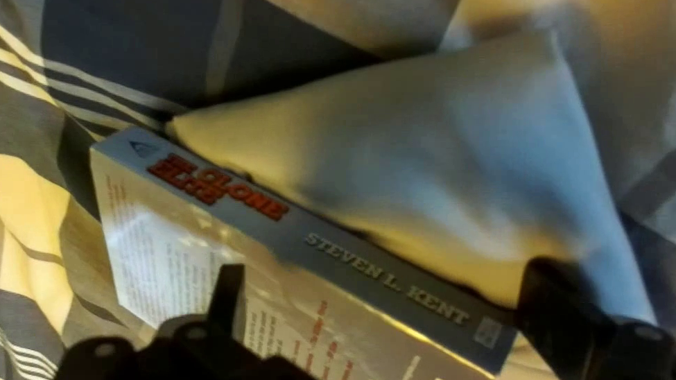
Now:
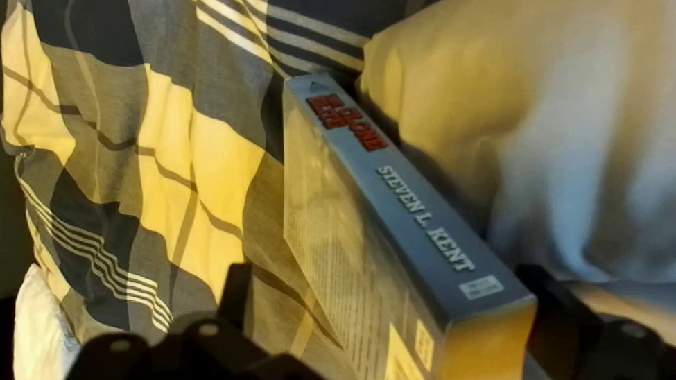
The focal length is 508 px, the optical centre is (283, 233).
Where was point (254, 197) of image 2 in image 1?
[68, 237]
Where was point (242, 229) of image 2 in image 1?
[63, 262]
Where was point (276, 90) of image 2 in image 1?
[75, 139]
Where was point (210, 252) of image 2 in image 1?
[31, 278]
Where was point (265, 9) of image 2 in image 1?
[41, 62]
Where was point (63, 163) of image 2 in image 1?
out of view
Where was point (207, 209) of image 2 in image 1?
[17, 238]
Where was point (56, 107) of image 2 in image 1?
out of view
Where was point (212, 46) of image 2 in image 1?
out of view
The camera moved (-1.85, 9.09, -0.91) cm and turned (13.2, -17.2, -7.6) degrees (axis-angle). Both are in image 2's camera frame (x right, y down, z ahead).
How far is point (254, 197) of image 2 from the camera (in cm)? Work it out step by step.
Match in image 1: (68, 237)
Lens distortion: small
Without the rotation = (68, 237) rotated by (-13.2, 17.2, 7.6) degrees = (223, 334)
Parallax in y = 334 − 197 = 137 px
Pixels from centre = 334 − 233 = 101 px
Depth = (focal length × move down − pixels from centre × move ahead) ÷ parallax = (508 × 9.09 − 101 × (-0.91)) ÷ 137 = (4617.72 − (-91.91)) ÷ 137 = 4709.63 ÷ 137 = 34.4 cm
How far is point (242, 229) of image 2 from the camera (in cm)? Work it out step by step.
Match in image 1: (63, 262)
Lens distortion: small
Without the rotation = (63, 262) rotated by (-13.2, 17.2, 7.6) degrees = (214, 358)
Parallax in y = 358 − 229 = 129 px
Pixels from centre = 358 − 233 = 125 px
Depth = (focal length × move down − pixels from centre × move ahead) ÷ parallax = (508 × 9.09 − 125 × (-0.91)) ÷ 129 = (4617.72 − (-113.75)) ÷ 129 = 4731.47 ÷ 129 = 36.7 cm
